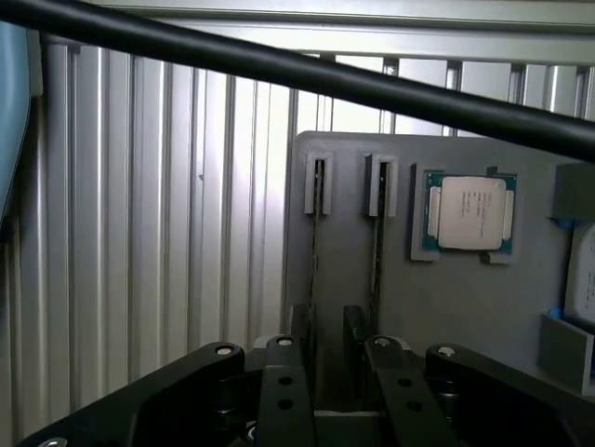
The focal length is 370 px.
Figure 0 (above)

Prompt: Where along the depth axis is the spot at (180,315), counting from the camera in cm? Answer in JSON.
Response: {"value_cm": 24.2}

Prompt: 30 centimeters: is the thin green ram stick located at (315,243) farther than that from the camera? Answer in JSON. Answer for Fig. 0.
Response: {"value": false}

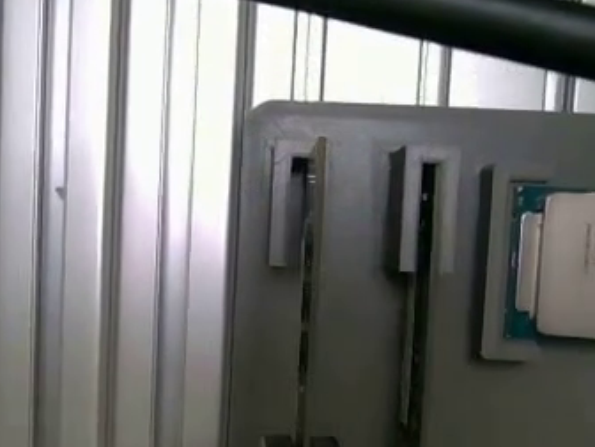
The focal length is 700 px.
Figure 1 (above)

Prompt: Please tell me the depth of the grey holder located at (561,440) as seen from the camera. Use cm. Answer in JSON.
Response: {"value_cm": 22.0}

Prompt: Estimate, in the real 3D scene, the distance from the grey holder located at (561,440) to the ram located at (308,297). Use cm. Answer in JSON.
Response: {"value_cm": 9.2}

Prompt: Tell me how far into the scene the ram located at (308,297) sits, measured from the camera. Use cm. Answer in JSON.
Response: {"value_cm": 21.4}

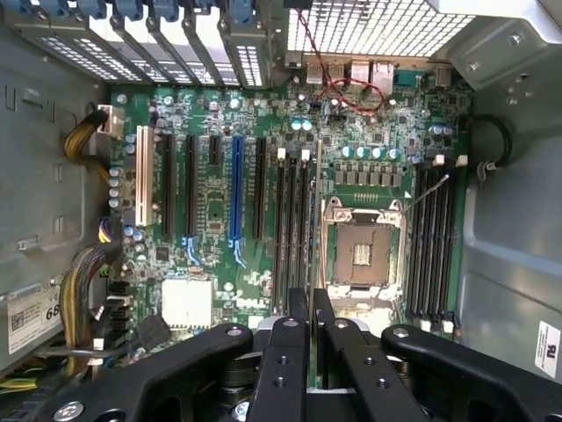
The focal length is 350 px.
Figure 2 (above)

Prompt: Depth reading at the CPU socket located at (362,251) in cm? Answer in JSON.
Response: {"value_cm": 31.5}

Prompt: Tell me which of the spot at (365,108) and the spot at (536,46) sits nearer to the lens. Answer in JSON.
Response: {"value": "spot at (536,46)"}

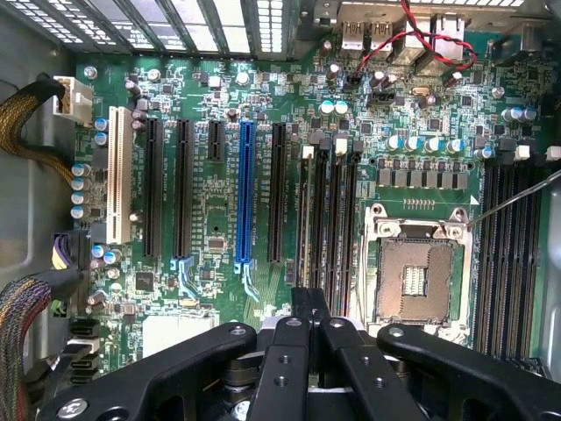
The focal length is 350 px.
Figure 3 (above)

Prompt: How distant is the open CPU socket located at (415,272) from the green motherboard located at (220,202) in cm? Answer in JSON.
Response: {"value_cm": 14.0}

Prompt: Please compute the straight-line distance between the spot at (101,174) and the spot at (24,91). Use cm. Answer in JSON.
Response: {"value_cm": 7.3}

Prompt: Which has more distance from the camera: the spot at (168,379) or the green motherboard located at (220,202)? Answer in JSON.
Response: {"value": "green motherboard located at (220,202)"}

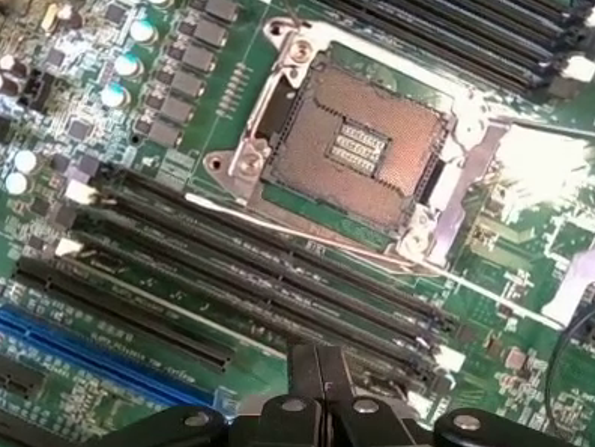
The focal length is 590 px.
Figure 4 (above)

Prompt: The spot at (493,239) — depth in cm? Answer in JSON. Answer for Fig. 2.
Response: {"value_cm": 27.4}

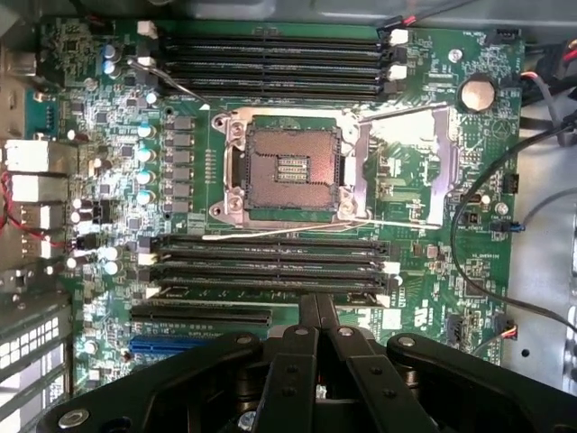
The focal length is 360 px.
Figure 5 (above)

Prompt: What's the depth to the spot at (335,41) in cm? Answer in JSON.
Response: {"value_cm": 21.7}

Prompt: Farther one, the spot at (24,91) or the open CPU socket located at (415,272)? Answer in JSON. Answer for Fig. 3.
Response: {"value": "open CPU socket located at (415,272)"}

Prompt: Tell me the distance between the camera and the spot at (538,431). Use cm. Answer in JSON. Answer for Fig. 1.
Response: {"value_cm": 22.0}

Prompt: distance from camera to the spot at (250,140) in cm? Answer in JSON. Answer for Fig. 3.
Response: {"value_cm": 21.9}

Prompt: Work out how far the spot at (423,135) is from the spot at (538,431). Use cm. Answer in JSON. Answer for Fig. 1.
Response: {"value_cm": 9.9}

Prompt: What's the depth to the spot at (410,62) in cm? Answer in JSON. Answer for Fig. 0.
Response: {"value_cm": 22.6}

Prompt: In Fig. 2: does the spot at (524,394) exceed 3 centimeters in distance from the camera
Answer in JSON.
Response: {"value": true}

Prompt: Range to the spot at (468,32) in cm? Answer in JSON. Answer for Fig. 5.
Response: {"value_cm": 21.8}

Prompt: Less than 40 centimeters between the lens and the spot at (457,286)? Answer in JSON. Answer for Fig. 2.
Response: {"value": true}

